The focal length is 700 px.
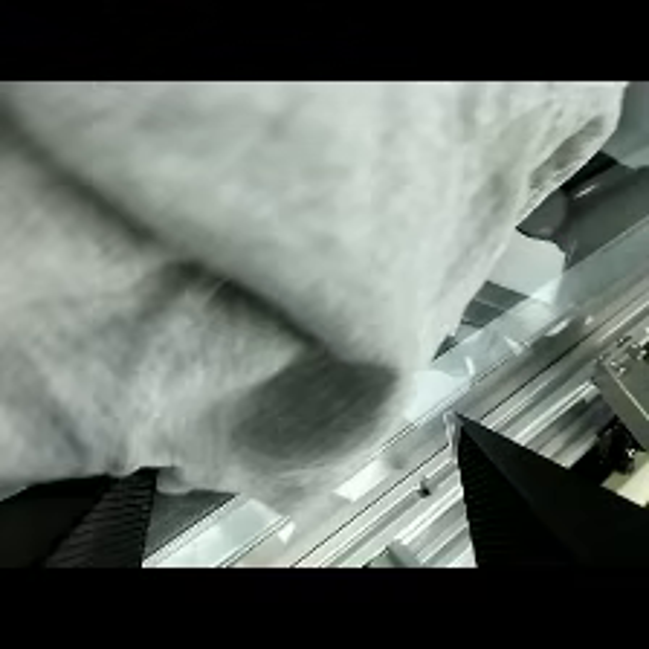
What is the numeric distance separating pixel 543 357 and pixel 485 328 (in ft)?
0.31

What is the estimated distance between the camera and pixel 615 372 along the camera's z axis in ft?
1.29

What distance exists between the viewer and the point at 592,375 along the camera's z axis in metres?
0.40

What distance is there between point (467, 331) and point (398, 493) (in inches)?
3.59

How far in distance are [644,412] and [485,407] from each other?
0.10 meters

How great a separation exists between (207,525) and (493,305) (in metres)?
0.15

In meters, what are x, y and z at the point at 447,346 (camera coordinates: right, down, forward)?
(0.058, 0.004, 0.281)

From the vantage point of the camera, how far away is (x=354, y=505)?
12.17 inches

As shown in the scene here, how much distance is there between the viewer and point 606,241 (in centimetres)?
32.8

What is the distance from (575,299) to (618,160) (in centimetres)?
6.8

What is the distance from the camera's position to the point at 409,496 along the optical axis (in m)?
0.34

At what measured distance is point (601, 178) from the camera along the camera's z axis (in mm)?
313

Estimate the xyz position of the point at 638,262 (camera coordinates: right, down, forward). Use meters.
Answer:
(0.179, -0.039, 0.370)

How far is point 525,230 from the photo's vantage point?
292 millimetres

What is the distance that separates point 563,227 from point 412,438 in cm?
11.5

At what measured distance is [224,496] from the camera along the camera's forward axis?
0.758 feet

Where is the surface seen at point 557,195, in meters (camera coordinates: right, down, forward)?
(0.109, -0.060, 0.298)

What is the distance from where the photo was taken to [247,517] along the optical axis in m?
0.25
